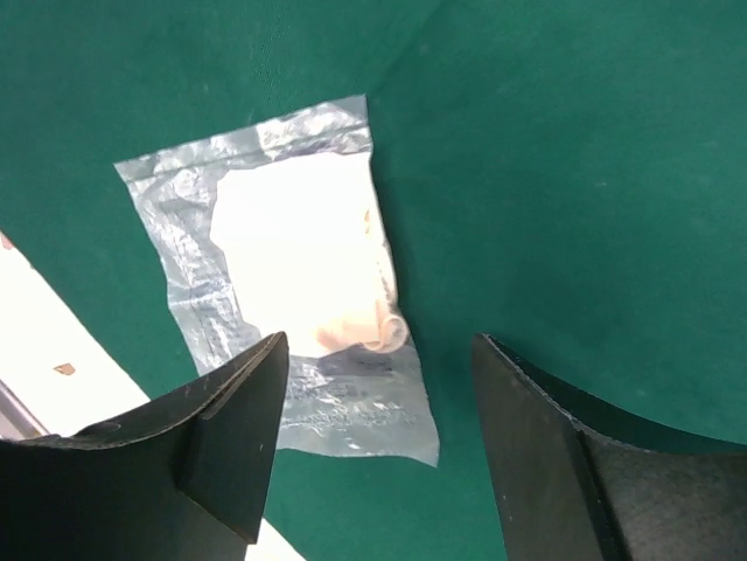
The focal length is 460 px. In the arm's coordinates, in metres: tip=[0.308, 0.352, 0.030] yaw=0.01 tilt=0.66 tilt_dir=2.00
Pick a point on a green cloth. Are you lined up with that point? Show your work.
Green cloth: pixel (562, 140)
Where the gripper would land if lowered straight down: (388, 331)
Offset right in the picture ~ 0.051 m
Offset up in the picture ~ 0.062 m
Picture right, in the arm's axes = (cos(yaw), sin(yaw)) = (cos(0.01), sin(0.01)) = (1.000, 0.010)
Picture up, in the arm's axes = (-sin(yaw), cos(yaw)) = (-0.010, 1.000)
Move = offset right * picture right + offset up * picture up = 0.051 * (1.000, 0.010) + 0.062 * (-0.010, 1.000) = (0.050, 0.063) m
Goal = tip + move = (0.308, 0.352) + (0.050, 0.063) = (0.358, 0.415) m
Length of the move = sqrt(0.050**2 + 0.063**2) = 0.080 m
Lined up (within 0.02 m)? 0.080 >= 0.02, so no
